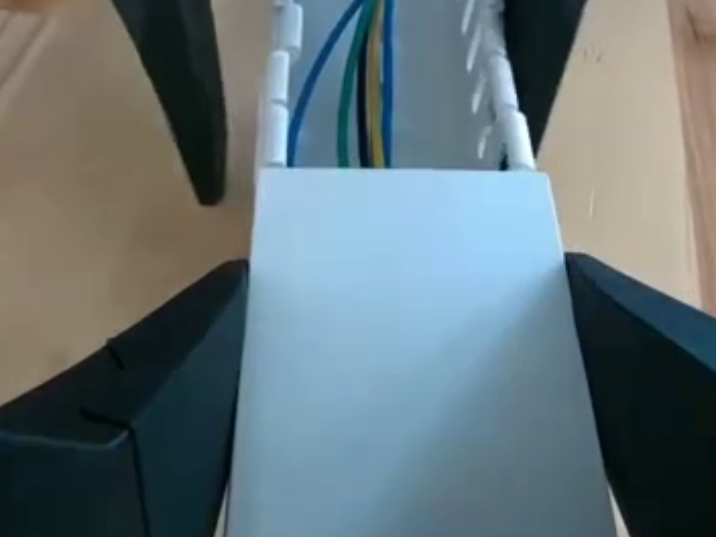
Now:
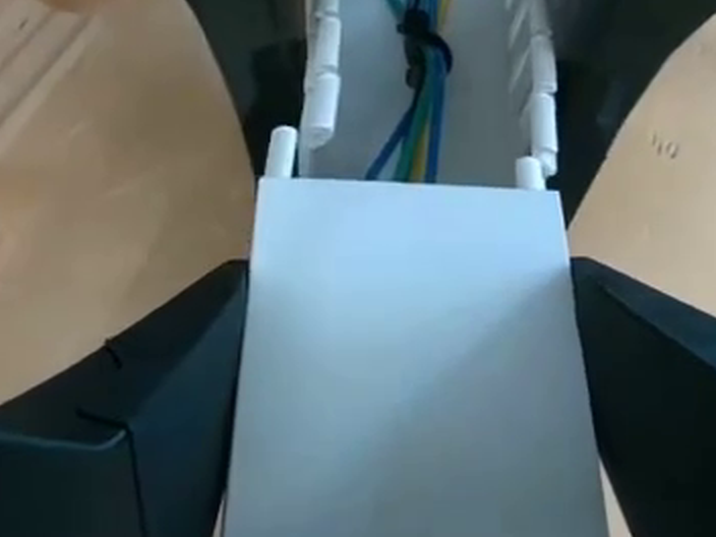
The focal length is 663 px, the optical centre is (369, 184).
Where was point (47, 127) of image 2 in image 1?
[23, 116]
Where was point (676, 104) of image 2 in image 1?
[591, 19]
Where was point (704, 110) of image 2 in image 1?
[616, 21]
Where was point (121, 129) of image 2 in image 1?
[94, 108]
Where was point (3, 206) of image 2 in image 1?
out of view
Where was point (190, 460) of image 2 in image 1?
on the gripper
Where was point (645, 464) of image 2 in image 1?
on the gripper
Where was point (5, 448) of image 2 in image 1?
on the gripper
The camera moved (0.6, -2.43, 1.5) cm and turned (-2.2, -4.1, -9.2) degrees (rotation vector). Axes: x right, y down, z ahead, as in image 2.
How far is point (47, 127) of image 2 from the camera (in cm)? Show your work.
Match in image 1: (23, 116)
Lens distortion: small
With the camera's turn undone = (23, 116) rotated by (2.2, 4.1, 9.2) degrees = (96, 44)
Parallax in y = 44 - 127 = -83 px
Pixels from centre = 44 - 184 = -140 px
Depth = (focal length * move down - pixels from centre * move ahead) / parallax = (663 * (-2.43) - (-140) * 1.5) / (-83) = (-1611.09 - (-210)) / (-83) = -1401.09 / (-83) = 16.9 cm
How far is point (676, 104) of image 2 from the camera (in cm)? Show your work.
Match in image 1: (591, 19)
Lens distortion: small
With the camera's turn undone = (591, 19) rotated by (2.2, 4.1, 9.2) degrees = (674, 30)
Parallax in y = 30 - 104 = -74 px
Pixels from centre = 30 - 184 = -154 px
Depth = (focal length * move down - pixels from centre * move ahead) / parallax = (663 * (-2.43) - (-154) * 1.5) / (-74) = (-1611.09 - (-231)) / (-74) = -1380.09 / (-74) = 18.6 cm
